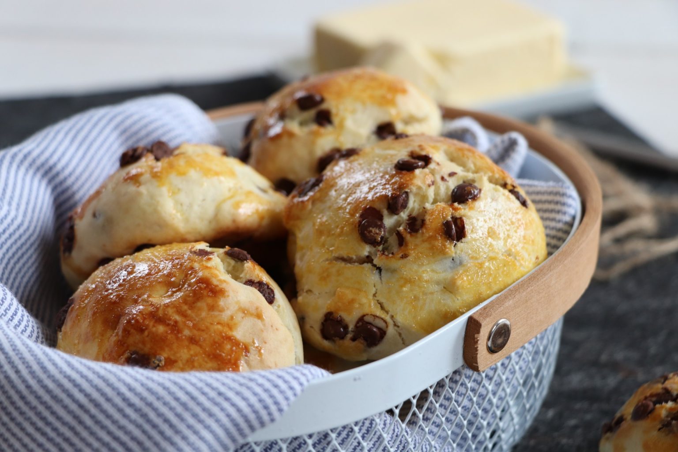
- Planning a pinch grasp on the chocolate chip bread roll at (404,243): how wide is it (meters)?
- About 0.083 metres.
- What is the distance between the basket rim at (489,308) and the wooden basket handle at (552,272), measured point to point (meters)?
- About 0.032 metres.
